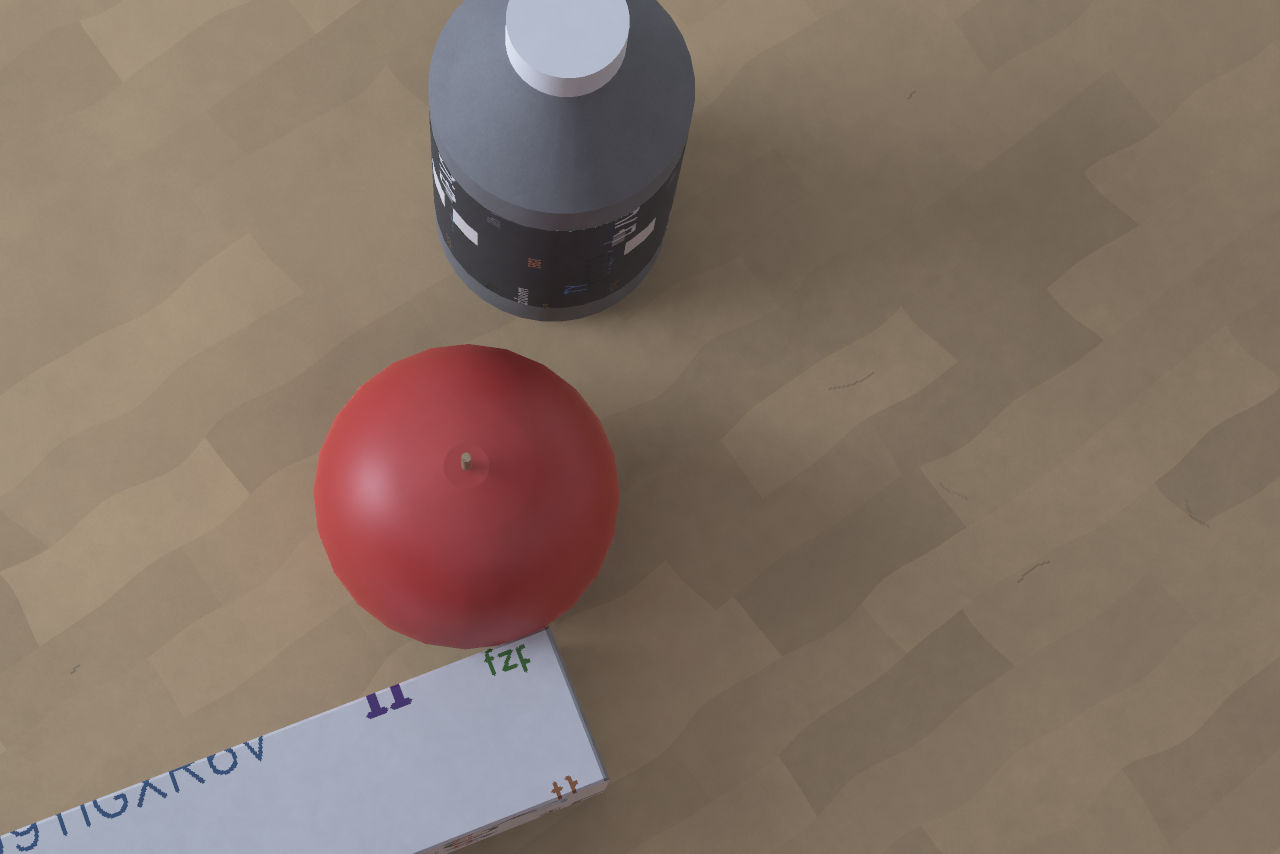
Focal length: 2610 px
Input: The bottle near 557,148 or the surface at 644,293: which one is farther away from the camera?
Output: surface at 644,293
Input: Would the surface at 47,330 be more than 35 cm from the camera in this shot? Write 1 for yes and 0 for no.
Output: 1
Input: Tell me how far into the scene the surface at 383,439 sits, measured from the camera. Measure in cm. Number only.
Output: 68.5
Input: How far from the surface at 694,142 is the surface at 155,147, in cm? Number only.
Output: 16.0
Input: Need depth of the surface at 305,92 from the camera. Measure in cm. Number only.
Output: 78.0
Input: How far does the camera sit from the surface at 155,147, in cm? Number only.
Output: 77.4
